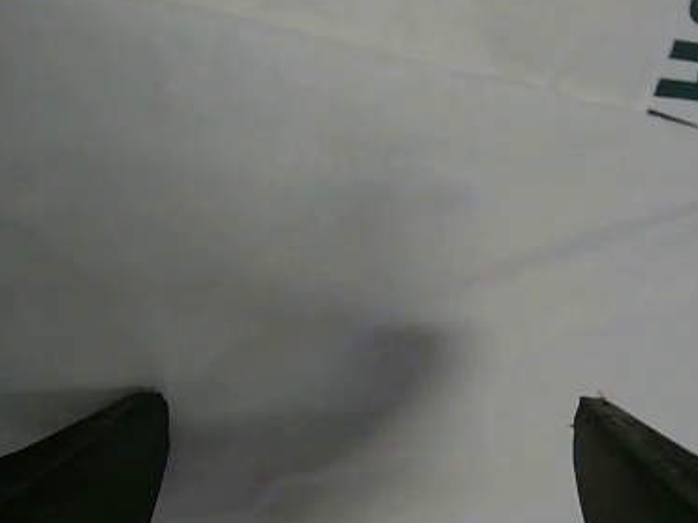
point <157, 207> distance from viewpoint:
133 millimeters
point <571, 126> depth from viewpoint:
167 millimeters
point <397, 234> distance from viewpoint:
158 millimeters
point <157, 207> distance from point <443, 309>:
72 millimeters
point <640, 339> z-depth:
214 millimeters
range point <254, 206> to point <397, 234>:
33 millimeters
farther one between point <691, 313> and point <443, 309>:
point <691, 313>
